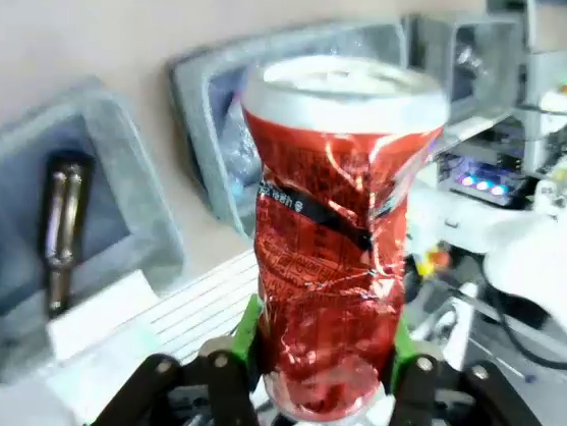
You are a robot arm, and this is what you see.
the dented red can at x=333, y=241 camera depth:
9.8cm
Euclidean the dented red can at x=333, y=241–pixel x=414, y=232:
85.1cm
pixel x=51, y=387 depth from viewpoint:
53.8cm
